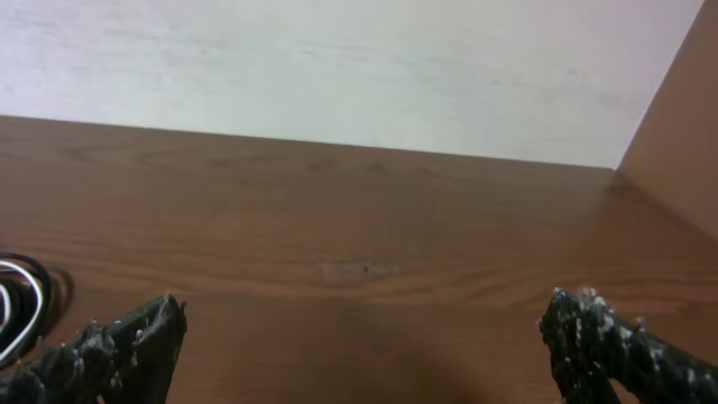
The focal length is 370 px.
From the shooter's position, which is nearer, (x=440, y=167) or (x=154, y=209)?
(x=154, y=209)

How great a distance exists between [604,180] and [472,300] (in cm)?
44.7

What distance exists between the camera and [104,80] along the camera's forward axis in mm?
550

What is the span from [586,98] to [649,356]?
26.35 inches

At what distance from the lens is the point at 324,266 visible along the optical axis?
0.361 metres

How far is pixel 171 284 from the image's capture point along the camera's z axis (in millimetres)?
318

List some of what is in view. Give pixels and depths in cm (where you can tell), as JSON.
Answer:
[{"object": "cables", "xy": [20, 303]}, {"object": "raised wooden side panel", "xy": [679, 147], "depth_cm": 56.1}]

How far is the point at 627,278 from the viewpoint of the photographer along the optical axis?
0.400 m

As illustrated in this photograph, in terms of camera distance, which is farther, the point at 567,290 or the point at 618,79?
the point at 618,79

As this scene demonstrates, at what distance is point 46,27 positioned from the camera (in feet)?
1.671

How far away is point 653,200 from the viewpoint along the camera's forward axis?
580mm

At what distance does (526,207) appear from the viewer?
51.2cm

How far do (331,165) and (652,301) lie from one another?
418 mm

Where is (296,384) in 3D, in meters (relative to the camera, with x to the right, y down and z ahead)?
(-0.041, 0.130, 0.255)

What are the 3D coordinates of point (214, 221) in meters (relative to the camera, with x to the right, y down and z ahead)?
(-0.155, 0.024, 0.401)

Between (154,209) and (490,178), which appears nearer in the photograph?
(154,209)

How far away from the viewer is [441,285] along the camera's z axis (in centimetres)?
35.7

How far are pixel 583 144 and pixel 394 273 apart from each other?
49.9 centimetres
